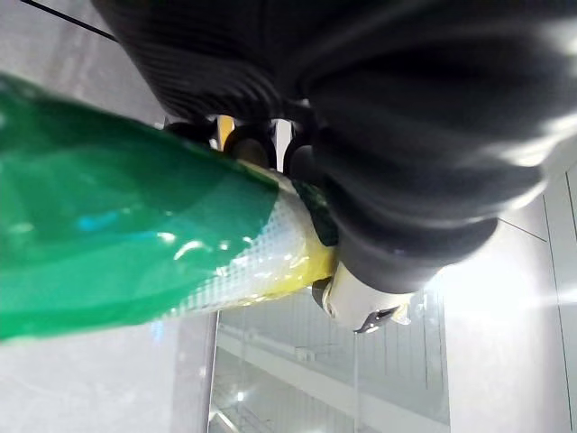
Operator: Kindly provide the distance between the spot at (249, 127) and the green tube at (116, 244).
Robot: ~2.6 inches
Operator: I'm trying to tell which is farther from the camera, the spot at (249, 127) or the green tube at (116, 244).
Robot: the spot at (249, 127)
Operator: quick q: the spot at (202, 48) farther from cam than the spot at (27, 27)?
Robot: nope
Operator: How far would I have to move to get from the spot at (378, 23) to the spot at (80, 378) in a straight line?
Robot: ~14.2 inches
